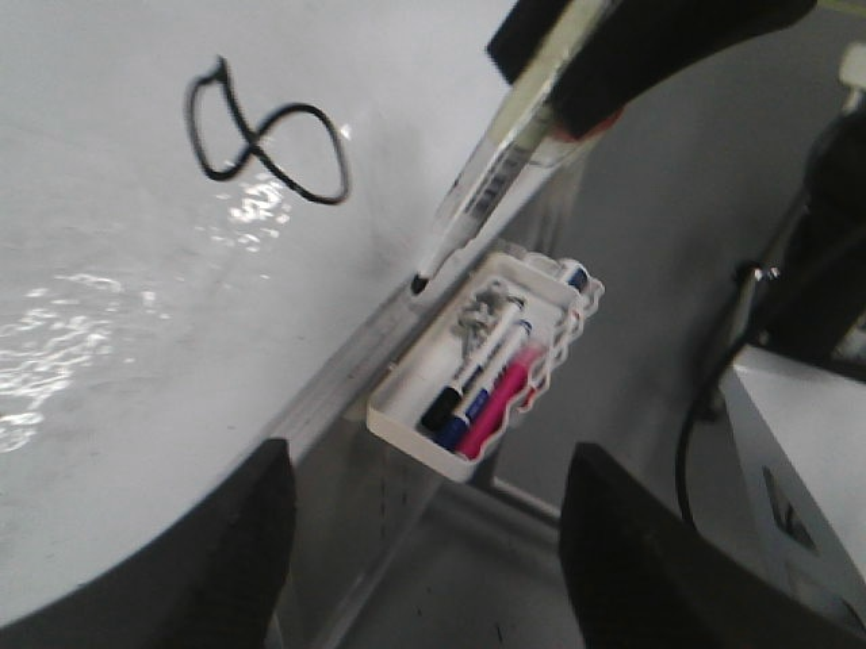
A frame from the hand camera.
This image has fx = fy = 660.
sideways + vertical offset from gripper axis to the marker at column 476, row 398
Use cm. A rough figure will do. Right 4 cm, then down 16 cm.
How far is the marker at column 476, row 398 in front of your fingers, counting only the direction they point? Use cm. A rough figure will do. 32 cm.
